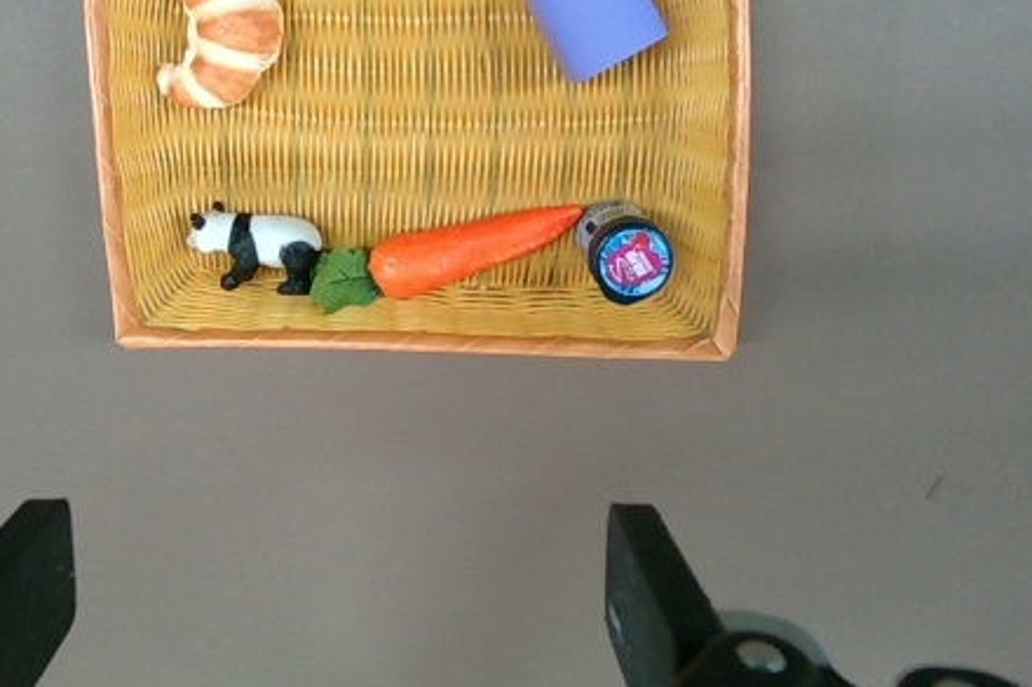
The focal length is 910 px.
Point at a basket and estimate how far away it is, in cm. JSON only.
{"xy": [413, 109], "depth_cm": 60.7}
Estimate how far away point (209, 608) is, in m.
0.68
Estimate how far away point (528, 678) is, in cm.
67.0
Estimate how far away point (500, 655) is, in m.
0.67
